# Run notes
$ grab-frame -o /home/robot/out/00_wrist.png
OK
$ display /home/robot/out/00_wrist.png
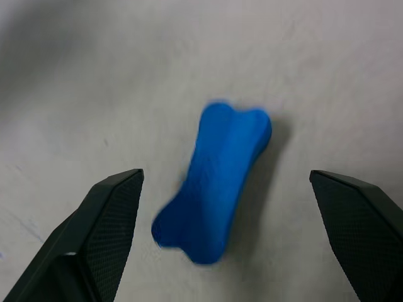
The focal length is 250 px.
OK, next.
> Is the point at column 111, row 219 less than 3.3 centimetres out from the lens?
no
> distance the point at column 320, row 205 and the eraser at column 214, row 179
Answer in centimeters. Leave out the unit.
4.2
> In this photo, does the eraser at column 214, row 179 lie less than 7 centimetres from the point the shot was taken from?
no
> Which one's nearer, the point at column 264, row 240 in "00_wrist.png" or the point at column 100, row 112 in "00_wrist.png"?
point at column 264, row 240 in "00_wrist.png"
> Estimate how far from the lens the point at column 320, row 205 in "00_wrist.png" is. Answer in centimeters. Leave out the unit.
9.2
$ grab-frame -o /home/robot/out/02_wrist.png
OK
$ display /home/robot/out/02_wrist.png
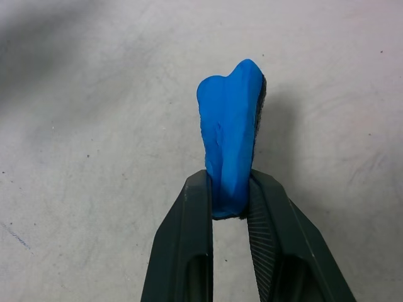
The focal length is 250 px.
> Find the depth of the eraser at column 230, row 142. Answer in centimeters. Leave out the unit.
9.4
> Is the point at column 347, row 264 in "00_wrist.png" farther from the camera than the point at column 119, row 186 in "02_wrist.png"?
no
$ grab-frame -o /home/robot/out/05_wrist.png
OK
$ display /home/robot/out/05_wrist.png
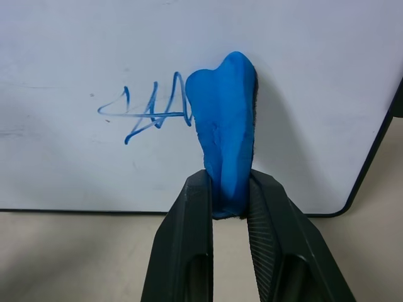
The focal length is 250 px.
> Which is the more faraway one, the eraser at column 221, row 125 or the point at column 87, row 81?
point at column 87, row 81
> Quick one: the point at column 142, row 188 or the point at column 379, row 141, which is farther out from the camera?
point at column 142, row 188
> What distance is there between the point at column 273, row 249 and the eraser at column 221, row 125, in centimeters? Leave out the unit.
5.1
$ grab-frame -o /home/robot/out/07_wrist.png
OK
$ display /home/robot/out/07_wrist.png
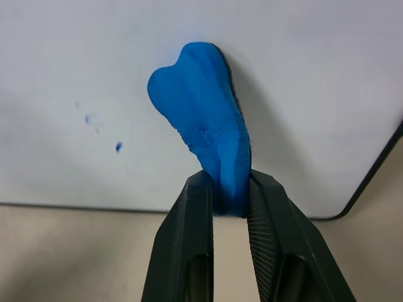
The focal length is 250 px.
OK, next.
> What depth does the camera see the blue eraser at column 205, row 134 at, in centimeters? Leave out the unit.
9.6
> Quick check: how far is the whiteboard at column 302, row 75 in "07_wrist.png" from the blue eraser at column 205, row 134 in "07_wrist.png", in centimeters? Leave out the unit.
4.5
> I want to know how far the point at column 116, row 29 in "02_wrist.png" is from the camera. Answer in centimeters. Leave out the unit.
18.9
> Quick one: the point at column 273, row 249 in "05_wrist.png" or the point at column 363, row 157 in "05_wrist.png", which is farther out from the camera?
point at column 363, row 157 in "05_wrist.png"
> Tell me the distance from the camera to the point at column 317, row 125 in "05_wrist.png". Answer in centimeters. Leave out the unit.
12.9
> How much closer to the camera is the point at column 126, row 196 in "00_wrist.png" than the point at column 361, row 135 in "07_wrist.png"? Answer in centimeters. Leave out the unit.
3.4
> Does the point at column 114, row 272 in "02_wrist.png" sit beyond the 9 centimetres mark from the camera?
yes
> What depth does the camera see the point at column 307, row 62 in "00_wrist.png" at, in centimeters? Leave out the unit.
12.7
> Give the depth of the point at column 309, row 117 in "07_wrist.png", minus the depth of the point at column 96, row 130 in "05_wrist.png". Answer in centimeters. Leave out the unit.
-3.3
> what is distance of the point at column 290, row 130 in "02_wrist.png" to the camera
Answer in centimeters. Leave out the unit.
13.2
